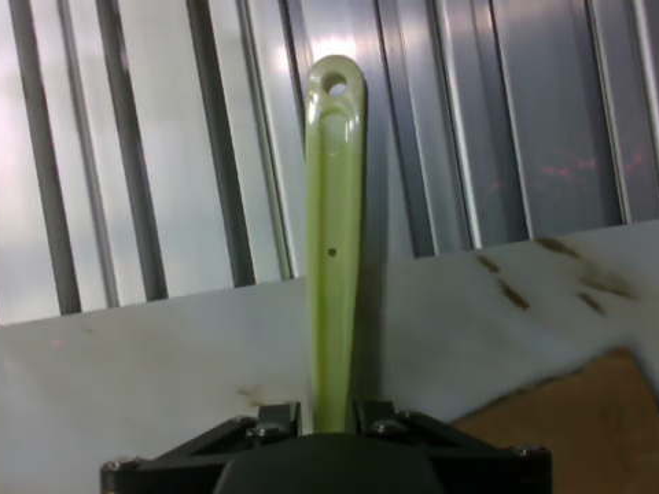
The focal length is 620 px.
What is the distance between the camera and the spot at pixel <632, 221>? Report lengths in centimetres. Around 25.8 cm.
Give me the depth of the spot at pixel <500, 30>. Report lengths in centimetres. It's roughly 26.0 cm from the lens.
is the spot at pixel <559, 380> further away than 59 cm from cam no
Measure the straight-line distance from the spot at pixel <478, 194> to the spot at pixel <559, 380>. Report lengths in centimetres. ~8.5 cm
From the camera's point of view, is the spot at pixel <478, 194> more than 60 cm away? no
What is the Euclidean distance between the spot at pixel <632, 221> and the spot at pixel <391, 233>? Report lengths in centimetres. The distance is about 10.0 cm.
